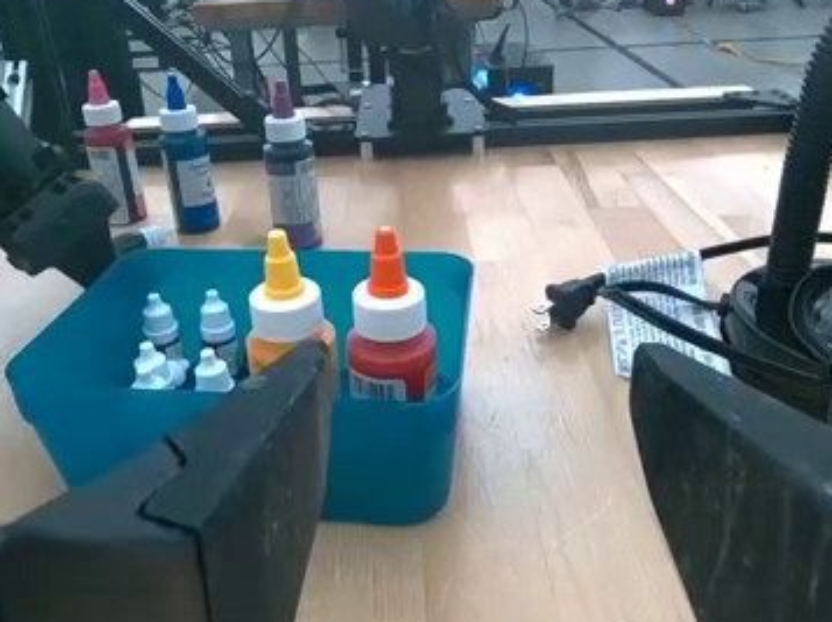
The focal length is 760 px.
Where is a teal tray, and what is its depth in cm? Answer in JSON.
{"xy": [94, 420], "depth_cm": 28.4}
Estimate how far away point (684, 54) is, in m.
3.604
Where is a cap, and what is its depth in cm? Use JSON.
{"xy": [213, 364], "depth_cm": 35.0}
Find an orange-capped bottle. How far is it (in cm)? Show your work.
Location: (285, 306)
Opposite edges: (249, 302), (321, 293)
Apparent span = √((321 - 249)² + (302 - 293)²) = 73 px
Real span ≈ 2.6 cm
Distance from the camera = focal length · real span / apparent span = 760 · 2.6 / 73 = 27.1 cm
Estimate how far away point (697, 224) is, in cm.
55.6
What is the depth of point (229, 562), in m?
0.066
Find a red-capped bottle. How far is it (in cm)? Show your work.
Location: (390, 341)
Opposite edges: (392, 229), (392, 399)
Apparent span = 399 - 229 = 170 px
Real span ≈ 6.2 cm
Distance from the camera = focal length · real span / apparent span = 760 · 6.2 / 170 = 27.7 cm
